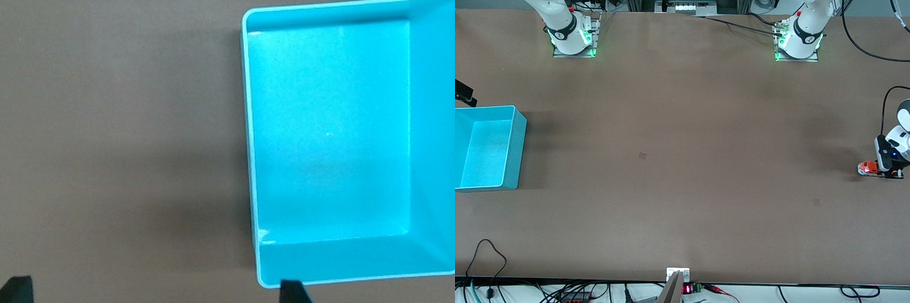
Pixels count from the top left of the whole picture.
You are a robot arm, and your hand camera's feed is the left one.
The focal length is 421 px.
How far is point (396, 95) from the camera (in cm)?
55.2
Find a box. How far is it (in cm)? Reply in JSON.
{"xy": [330, 137], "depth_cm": 56.1}
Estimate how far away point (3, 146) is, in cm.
57.0
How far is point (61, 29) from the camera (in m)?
0.546
